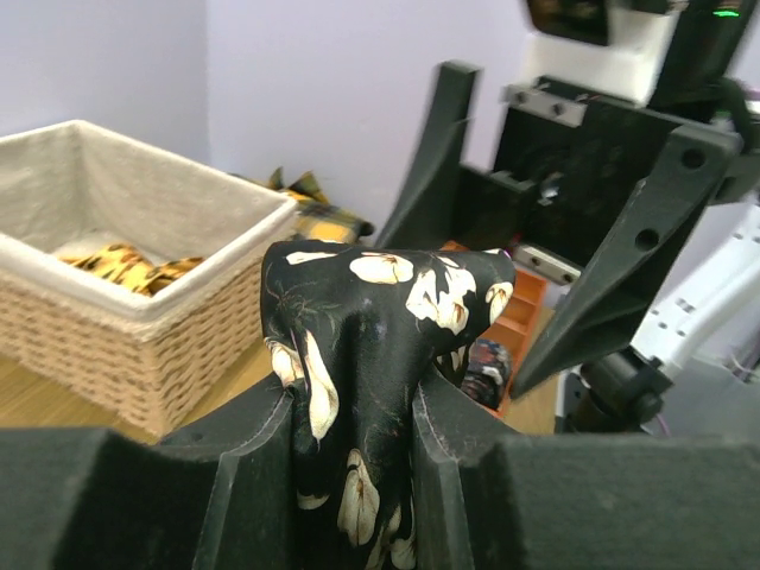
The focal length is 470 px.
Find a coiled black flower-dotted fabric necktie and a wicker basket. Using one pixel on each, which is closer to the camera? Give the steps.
Coiled black flower-dotted fabric necktie: pixel (358, 317), depth: about 10.0 cm
Wicker basket: pixel (83, 187), depth: about 66.8 cm
Depths: 10.0 < 66.8
Answer: coiled black flower-dotted fabric necktie
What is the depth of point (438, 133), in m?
0.232
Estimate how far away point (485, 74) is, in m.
0.699
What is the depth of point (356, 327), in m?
0.099
